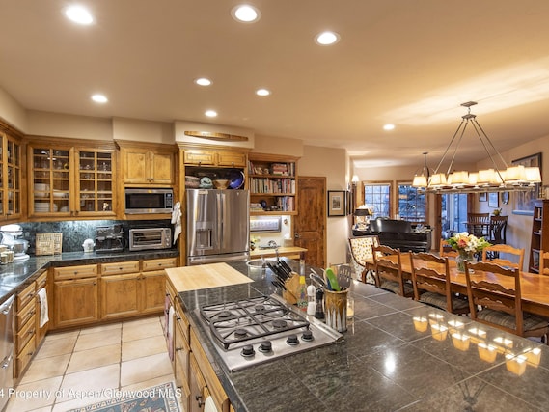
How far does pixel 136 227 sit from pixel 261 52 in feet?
10.7

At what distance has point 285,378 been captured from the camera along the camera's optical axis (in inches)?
43.9

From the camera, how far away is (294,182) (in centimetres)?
530

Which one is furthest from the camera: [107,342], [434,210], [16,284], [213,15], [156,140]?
[434,210]

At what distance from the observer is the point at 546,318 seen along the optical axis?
8.69ft

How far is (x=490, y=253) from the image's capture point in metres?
7.36

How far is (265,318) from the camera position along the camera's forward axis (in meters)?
1.64

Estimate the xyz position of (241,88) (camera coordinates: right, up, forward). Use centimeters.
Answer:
(-32, 116, 305)

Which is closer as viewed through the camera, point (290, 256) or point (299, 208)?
point (290, 256)

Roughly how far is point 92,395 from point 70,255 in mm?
2028

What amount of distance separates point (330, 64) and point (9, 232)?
3990 mm

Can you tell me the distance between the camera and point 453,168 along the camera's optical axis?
9251mm

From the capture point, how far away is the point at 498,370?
45.4 inches

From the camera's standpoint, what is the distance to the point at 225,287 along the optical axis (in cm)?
232

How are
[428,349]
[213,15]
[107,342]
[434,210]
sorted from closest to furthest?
[428,349] → [213,15] → [107,342] → [434,210]

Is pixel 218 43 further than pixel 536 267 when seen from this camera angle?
No

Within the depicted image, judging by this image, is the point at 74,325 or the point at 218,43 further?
the point at 74,325

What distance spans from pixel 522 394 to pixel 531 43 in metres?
2.33

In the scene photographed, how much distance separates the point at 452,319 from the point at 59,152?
181 inches

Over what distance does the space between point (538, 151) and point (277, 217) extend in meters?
4.79

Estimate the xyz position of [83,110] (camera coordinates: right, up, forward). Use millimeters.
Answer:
(-2323, 1163, 3784)

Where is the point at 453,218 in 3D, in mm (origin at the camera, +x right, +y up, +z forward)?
(5984, -417, 10222)

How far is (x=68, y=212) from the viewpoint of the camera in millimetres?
3995
